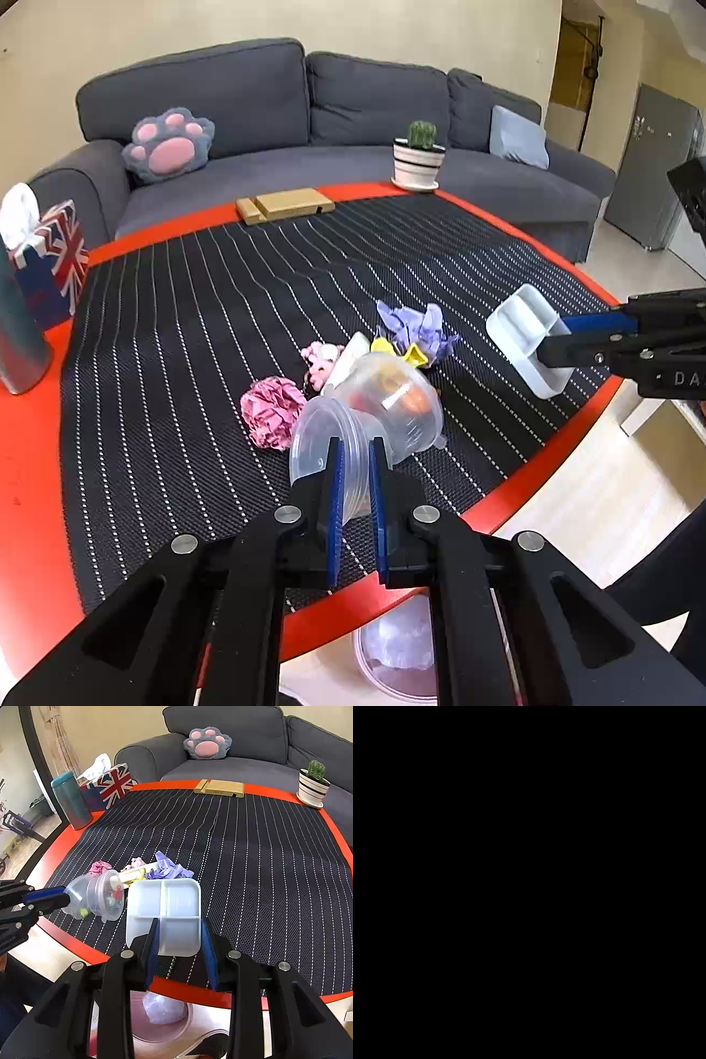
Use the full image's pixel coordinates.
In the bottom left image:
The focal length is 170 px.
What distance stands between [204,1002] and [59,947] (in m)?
0.904

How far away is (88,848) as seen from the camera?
1.030ft

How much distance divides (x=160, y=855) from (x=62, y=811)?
1.637m

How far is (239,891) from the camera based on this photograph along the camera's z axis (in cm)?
20.3

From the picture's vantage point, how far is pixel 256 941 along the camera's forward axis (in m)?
0.162

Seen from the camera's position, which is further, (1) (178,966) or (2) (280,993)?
(1) (178,966)

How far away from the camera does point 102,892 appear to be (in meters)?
0.172

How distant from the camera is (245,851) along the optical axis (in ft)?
0.792

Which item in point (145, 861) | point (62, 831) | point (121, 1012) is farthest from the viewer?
point (62, 831)

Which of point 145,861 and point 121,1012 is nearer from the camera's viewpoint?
point 121,1012

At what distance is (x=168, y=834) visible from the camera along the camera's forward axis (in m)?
0.282

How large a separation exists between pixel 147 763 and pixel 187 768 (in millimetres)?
212

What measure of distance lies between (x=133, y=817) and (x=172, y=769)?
0.554 meters

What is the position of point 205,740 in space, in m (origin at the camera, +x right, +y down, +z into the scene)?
(0.160, -0.799, 0.681)

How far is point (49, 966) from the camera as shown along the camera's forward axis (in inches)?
24.88

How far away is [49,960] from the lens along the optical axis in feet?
2.144

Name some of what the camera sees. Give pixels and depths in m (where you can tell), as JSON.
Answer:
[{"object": "potted cactus", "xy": [312, 783]}, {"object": "flag-printed tissue box", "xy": [110, 785], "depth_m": 0.393}]

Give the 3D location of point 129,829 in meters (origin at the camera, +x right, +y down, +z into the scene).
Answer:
(-0.094, -0.106, 0.311)
